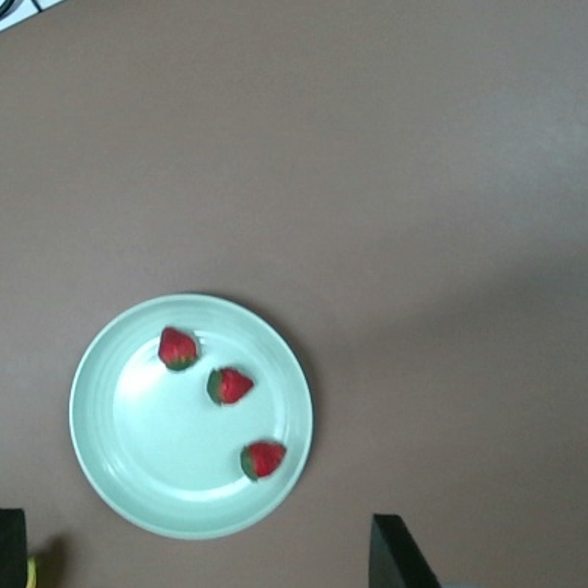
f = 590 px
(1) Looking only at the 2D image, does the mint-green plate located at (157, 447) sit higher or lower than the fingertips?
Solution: higher
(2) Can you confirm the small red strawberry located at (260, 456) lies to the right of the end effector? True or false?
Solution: true
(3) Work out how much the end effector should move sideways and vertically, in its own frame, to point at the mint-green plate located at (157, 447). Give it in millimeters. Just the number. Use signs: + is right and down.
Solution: -57, 69
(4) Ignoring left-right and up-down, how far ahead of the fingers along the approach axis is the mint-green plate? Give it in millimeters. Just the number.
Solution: 325
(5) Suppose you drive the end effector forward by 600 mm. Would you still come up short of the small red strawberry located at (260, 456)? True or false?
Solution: false
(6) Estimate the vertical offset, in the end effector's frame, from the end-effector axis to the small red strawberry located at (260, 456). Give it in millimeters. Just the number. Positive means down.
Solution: 68
